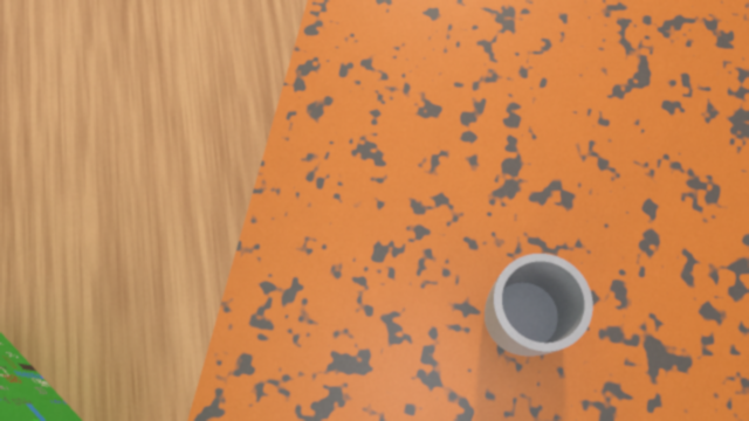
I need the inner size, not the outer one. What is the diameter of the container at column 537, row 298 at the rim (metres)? 0.03
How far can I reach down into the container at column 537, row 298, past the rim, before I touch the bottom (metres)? 0.04
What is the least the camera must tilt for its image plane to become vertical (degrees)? 73
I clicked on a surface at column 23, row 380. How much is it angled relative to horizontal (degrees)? 90
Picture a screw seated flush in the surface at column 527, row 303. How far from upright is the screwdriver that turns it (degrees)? 0
